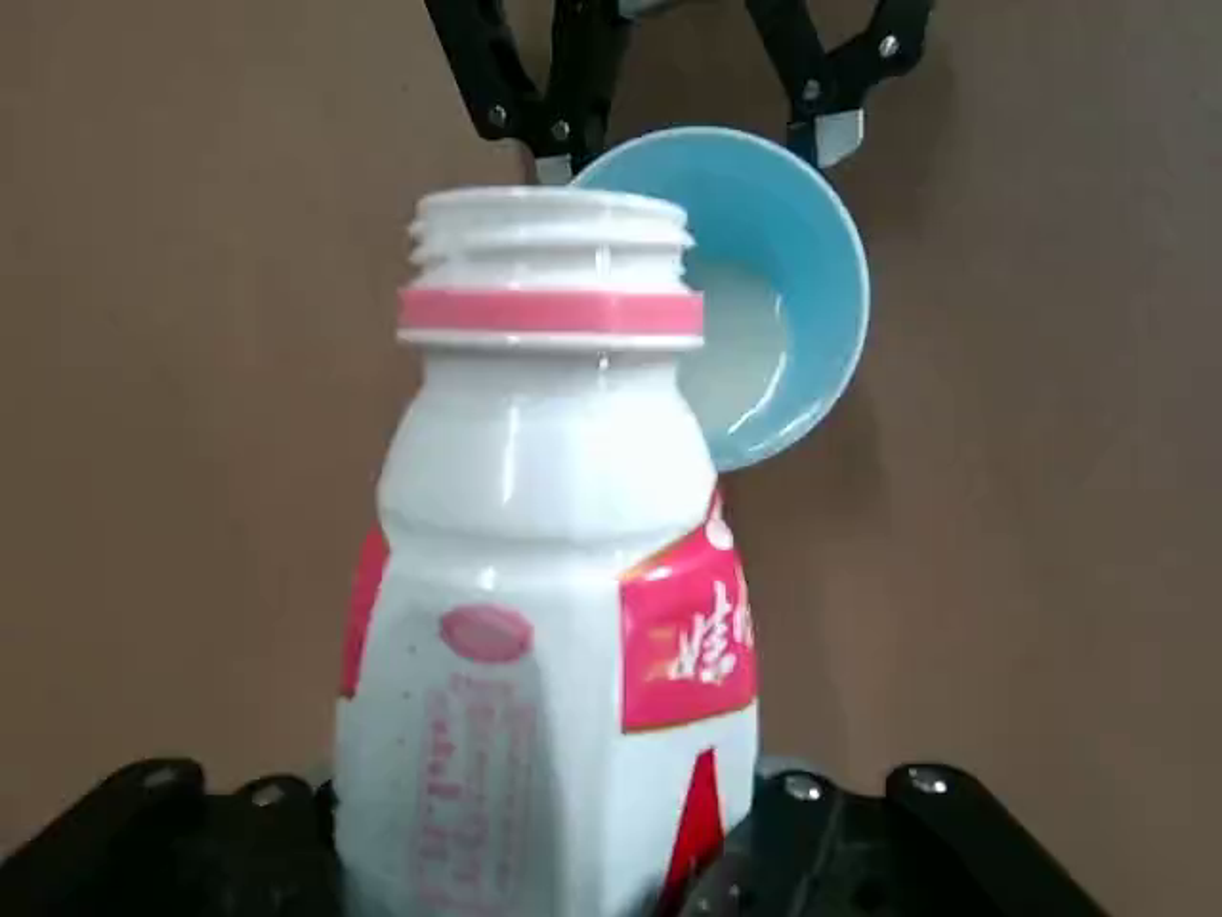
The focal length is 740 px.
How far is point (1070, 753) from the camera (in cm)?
22.9
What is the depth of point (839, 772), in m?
0.237
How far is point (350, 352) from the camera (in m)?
0.255
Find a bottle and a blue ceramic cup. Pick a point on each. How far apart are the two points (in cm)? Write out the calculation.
Bottle: pixel (545, 730), depth ~ 8.2 cm
Blue ceramic cup: pixel (778, 256), depth ~ 18.7 cm
Difference in the image plane ~ 9.6 cm
Depth difference = 18.7 - 8.2 = 10.5 cm
Straight-line distance = sqrt(difference in the image plane**2 + depth difference**2) = sqrt(9.6**2 + 10.5**2) = 14.2 cm
